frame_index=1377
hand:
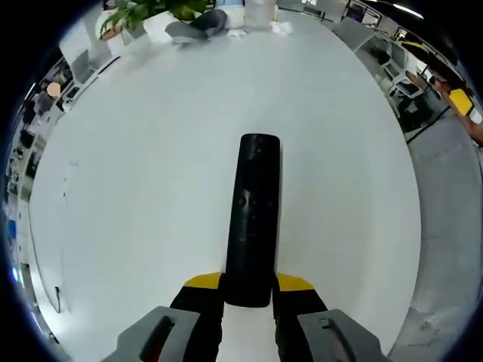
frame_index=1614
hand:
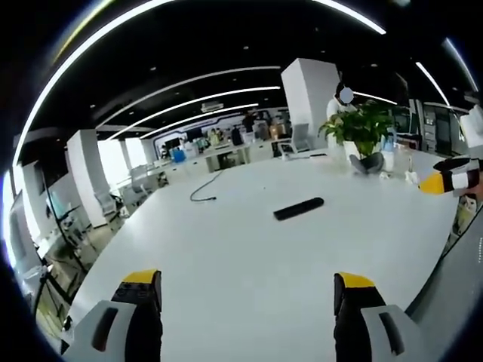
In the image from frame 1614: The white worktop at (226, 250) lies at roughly 34.1 centimetres from the camera.
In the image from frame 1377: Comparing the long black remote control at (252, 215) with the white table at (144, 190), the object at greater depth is the white table.
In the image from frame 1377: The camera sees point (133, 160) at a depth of 15.0 centimetres.
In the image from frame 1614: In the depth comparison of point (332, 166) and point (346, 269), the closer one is point (346, 269).
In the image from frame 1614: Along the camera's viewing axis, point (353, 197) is 42.0 centimetres out.
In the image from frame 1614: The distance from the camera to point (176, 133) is 496.5 centimetres.
